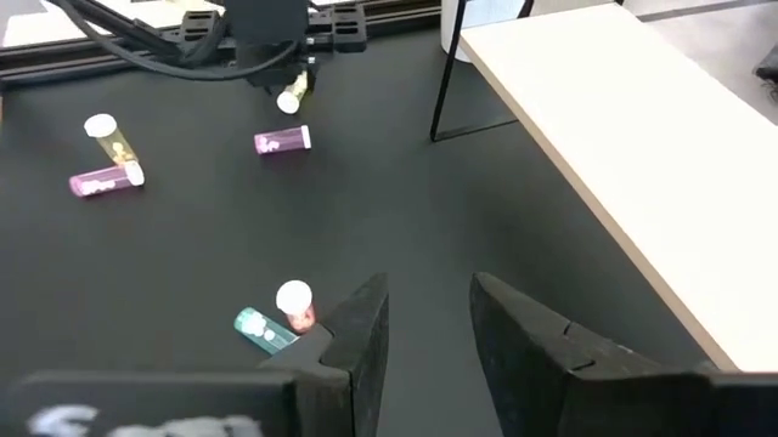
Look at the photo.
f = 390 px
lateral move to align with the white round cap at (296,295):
9 cm left
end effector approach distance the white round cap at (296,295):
18 cm
